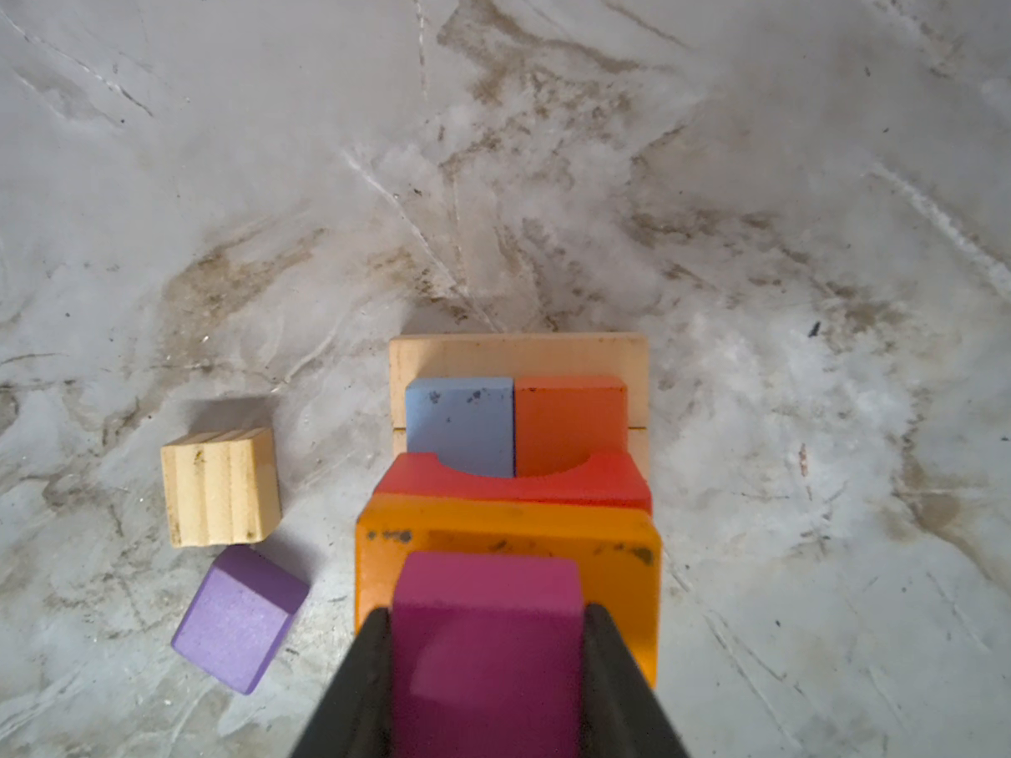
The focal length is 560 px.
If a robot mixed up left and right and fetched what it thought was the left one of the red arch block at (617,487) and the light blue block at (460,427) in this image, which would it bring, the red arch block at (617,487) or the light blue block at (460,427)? The red arch block.
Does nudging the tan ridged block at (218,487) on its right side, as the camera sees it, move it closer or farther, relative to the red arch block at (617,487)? Farther.
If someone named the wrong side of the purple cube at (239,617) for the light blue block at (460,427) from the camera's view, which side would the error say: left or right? Left.
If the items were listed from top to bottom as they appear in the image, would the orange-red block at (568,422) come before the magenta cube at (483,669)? Yes.
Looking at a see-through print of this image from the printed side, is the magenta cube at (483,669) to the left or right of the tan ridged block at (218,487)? Right.
